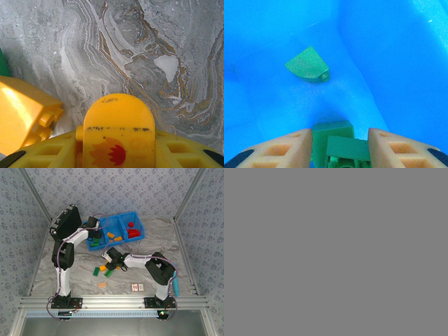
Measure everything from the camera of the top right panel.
In the direction the fingers point, how far is the green wedge lego near (x=308, y=66) ahead of the jaws, in metres? A rough figure will do.
Answer:
0.05 m
is the gripper right of the green wedge lego near (x=308, y=66)
Write 1 for yes and 0 for no.
Answer:
1
